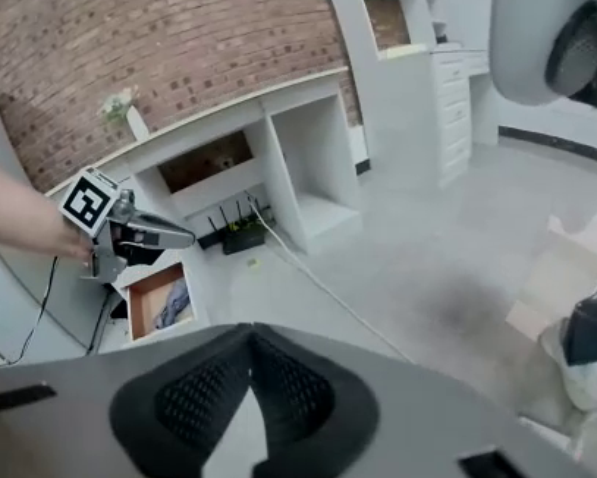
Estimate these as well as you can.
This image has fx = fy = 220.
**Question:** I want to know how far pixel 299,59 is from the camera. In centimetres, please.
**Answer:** roughly 114.1 cm

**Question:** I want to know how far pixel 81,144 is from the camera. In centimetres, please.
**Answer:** roughly 77.0 cm

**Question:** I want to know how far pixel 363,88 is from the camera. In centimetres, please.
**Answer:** roughly 129.4 cm

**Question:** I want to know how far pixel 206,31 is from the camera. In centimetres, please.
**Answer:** roughly 82.7 cm

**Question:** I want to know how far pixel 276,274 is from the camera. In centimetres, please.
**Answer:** roughly 102.8 cm

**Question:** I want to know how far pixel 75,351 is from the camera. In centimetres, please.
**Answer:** roughly 66.9 cm

